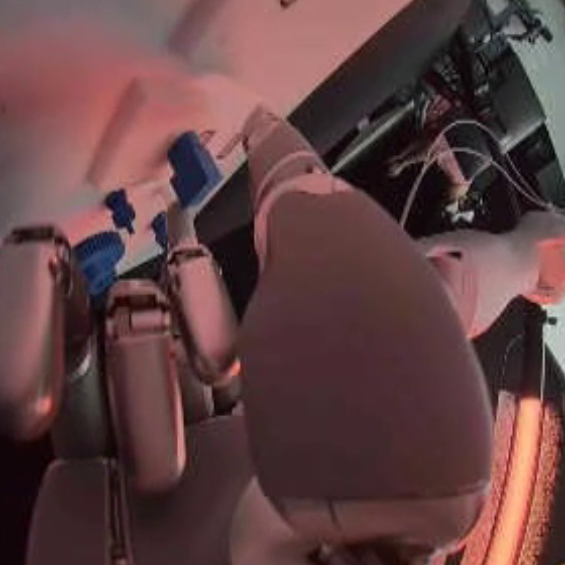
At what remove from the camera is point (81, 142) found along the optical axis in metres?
0.079

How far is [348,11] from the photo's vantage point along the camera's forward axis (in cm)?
11.7

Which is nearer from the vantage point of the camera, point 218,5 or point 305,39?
point 218,5

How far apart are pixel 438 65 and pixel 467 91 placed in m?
0.076

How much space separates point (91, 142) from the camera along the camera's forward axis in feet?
0.275

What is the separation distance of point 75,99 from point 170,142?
5.9 cm

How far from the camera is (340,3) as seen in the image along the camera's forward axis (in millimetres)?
106

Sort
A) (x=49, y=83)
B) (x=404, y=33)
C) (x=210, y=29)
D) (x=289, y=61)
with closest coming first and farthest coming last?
(x=49, y=83), (x=210, y=29), (x=289, y=61), (x=404, y=33)

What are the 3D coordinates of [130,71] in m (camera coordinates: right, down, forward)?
(-0.050, -0.056, 0.071)

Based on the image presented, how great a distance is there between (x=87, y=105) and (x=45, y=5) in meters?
0.036

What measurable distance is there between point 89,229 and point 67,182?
56 millimetres

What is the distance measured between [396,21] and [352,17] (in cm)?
8.2

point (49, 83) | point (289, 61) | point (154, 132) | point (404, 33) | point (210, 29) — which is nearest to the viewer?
point (49, 83)

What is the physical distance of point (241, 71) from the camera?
0.363ft

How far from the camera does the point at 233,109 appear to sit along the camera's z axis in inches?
5.42

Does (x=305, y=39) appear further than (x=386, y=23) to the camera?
No

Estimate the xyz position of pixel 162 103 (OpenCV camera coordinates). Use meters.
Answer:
(-0.047, -0.057, 0.093)

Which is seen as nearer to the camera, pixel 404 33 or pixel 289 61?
pixel 289 61

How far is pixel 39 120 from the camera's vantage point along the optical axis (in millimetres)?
57

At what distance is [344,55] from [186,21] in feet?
0.472

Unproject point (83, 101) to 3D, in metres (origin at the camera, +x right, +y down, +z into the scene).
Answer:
(-0.064, -0.046, 0.066)

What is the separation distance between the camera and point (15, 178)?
64 mm

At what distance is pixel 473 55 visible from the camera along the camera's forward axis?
14.28 inches
